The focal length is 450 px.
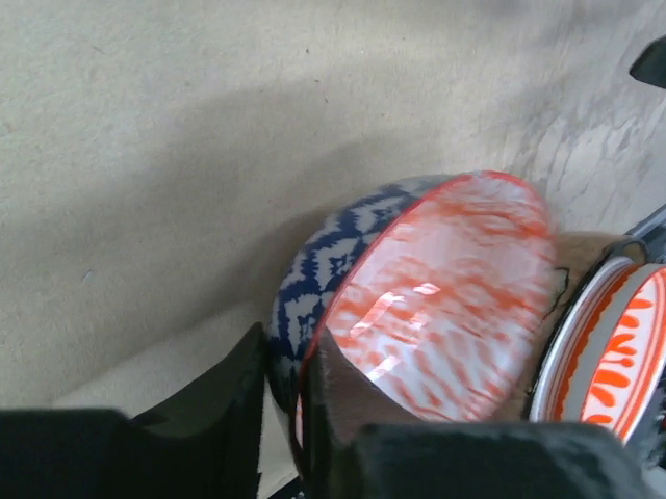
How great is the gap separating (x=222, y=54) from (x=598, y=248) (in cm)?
18.8

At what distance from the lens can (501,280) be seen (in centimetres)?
19.4

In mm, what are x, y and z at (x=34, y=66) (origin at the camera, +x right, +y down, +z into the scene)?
(-72, -45, 105)

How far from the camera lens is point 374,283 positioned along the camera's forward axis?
174mm

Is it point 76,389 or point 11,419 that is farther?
point 76,389

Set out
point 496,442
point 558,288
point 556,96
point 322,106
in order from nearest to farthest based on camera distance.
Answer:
1. point 496,442
2. point 322,106
3. point 558,288
4. point 556,96

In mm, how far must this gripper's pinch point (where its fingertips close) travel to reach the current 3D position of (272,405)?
60

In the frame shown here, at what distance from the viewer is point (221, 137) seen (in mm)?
141

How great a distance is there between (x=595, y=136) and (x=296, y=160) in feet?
0.839

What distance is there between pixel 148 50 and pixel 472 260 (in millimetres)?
141

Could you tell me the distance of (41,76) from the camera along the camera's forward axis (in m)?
0.106

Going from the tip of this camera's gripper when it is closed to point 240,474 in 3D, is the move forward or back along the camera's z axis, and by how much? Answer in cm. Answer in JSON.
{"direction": "back", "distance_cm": 5.5}

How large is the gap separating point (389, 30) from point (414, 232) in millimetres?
78

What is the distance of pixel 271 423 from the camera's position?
0.194 meters

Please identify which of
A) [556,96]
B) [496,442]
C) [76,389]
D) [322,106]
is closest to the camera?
[496,442]

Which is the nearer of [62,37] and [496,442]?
[496,442]

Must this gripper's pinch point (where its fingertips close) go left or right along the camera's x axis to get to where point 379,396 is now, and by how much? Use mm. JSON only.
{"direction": "right", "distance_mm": 22}

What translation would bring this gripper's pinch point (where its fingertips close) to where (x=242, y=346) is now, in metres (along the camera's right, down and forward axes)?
(-0.011, 0.000, -0.028)

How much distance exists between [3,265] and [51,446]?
10.3cm

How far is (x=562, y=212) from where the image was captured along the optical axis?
319 mm

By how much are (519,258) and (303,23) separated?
127 millimetres

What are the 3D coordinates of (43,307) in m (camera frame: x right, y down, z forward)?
(-0.082, 0.016, 0.122)

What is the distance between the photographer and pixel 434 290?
0.617 ft

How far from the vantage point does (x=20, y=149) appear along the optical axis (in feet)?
0.354

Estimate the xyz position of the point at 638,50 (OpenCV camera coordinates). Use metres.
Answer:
(0.214, -0.140, 0.321)

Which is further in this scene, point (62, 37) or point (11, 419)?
point (62, 37)

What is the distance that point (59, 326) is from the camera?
0.126 meters
